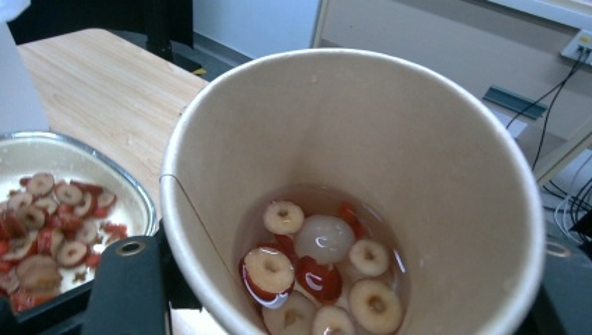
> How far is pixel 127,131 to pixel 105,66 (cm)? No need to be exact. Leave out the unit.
18
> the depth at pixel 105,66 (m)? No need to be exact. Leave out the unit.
0.50
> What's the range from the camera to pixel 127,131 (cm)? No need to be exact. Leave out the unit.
40
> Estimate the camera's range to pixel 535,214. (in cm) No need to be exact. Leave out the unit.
6
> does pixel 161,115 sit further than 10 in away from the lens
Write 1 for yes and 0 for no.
1
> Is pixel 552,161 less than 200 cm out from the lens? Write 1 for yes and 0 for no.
1
